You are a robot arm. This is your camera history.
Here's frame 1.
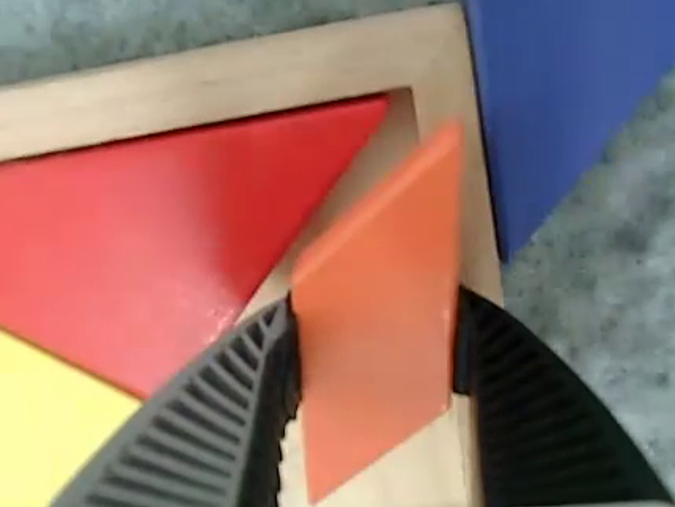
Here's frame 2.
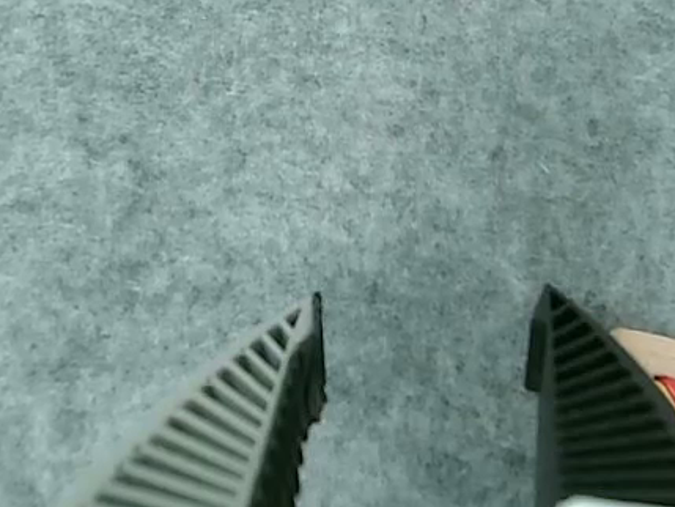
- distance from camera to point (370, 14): 7.1 in
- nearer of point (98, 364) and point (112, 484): point (112, 484)
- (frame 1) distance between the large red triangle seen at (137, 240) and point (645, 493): 3.1 in
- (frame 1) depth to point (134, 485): 3.4 in
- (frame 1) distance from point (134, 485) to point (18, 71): 2.3 in
